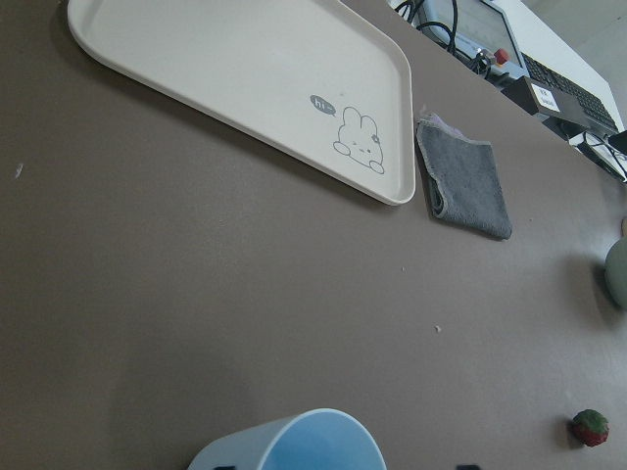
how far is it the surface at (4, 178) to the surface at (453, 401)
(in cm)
34.6 centimetres
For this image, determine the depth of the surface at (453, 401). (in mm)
369 millimetres
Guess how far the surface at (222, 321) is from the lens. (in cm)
28.0 centimetres
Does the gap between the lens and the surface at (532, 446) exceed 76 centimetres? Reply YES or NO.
NO
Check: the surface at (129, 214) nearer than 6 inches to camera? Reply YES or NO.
NO
